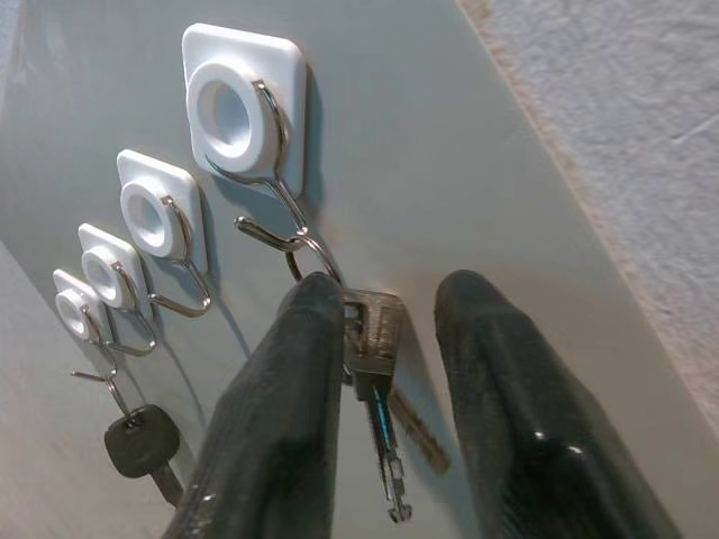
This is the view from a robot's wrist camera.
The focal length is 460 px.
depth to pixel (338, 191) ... 4 in
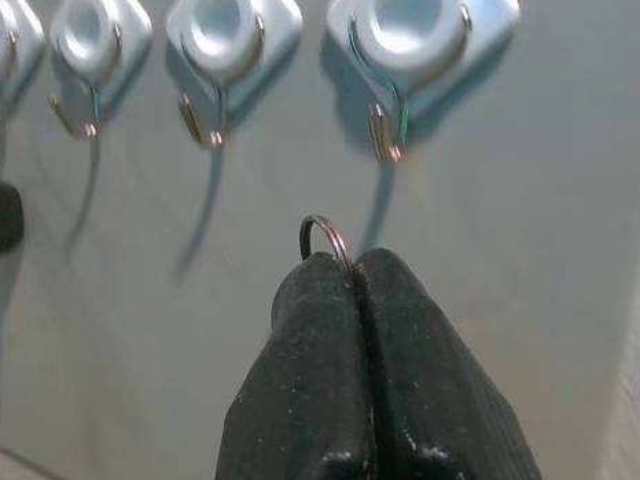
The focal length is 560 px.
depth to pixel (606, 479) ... 5 in
